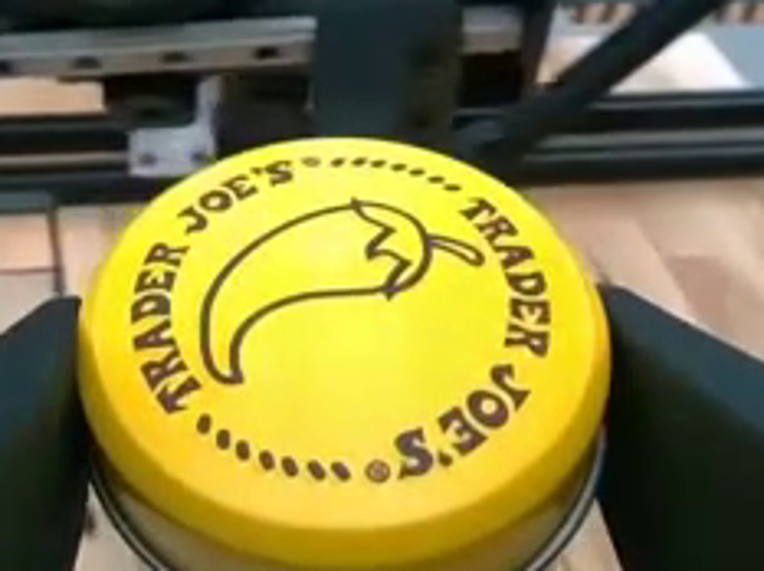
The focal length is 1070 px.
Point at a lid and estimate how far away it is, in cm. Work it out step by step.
Location: (349, 326)
Opposite edges: (80, 352), (608, 352)
Size in pixels = 608 - 80 = 528 px
True size ≈ 4.5 cm
Distance from the camera = focal length * true size / size in pixels = 1070 * 4.5 / 528 = 9.1 cm
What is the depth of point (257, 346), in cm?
9.0
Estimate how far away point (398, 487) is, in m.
0.081
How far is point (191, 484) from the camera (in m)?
0.082
